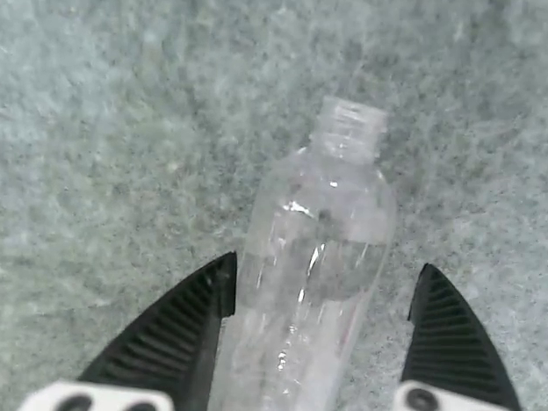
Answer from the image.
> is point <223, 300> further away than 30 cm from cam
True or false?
False
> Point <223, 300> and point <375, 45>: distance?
9.4 cm
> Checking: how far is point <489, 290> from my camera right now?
15.0 cm
